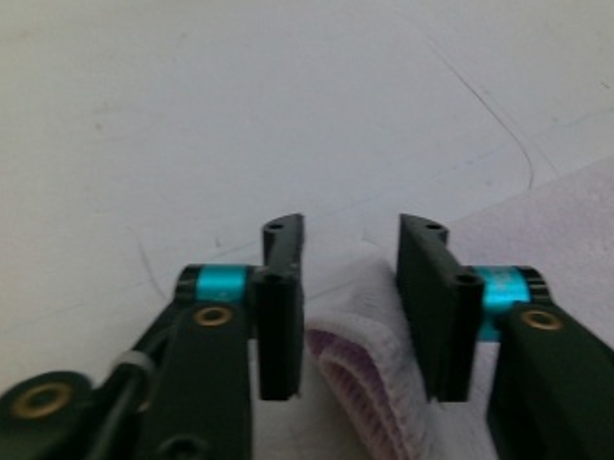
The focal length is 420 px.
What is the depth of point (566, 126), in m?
0.169
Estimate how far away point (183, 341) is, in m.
0.062
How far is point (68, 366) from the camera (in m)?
0.111
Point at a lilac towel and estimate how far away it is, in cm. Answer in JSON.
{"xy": [358, 341], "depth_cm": 8.5}
